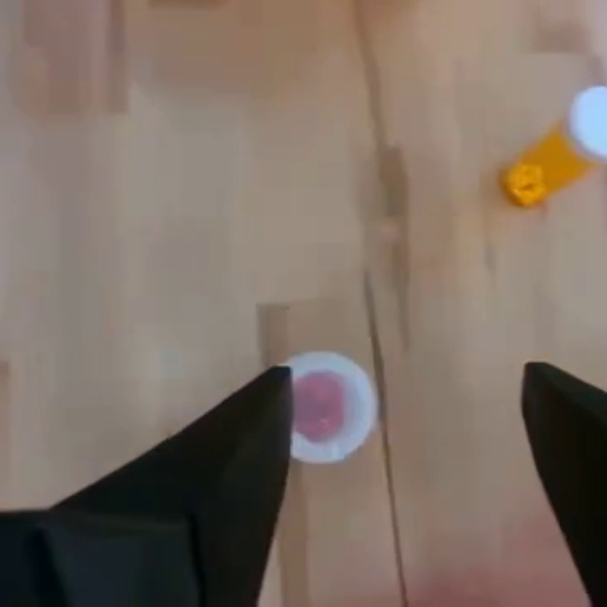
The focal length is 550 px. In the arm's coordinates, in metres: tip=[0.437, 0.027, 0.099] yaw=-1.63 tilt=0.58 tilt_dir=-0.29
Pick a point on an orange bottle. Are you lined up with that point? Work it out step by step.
Orange bottle: pixel (567, 144)
Going straight down, the gripper lands at: (357, 403)
Offset right in the picture ≈ 0.068 m
Offset up in the picture ≈ 0.088 m
Picture right, in the arm's axes = (cos(yaw), sin(yaw)) = (cos(-1.63), sin(-1.63)) = (-0.059, -0.998)
Picture up, in the arm's axes = (-sin(yaw), cos(yaw)) = (0.998, -0.059)
Move = offset right · picture right + offset up · picture up = 0.068 · (-0.059, -0.998) + 0.088 · (0.998, -0.059) = (0.084, -0.073) m
Target = tip + move = (0.437, 0.027) + (0.084, -0.073) = (0.521, -0.046) m
Length of the move = √(0.084² + (-0.073)²) = 0.111 m
Lined up (within 0.02 m)? 0.111 ≥ 0.02, so no
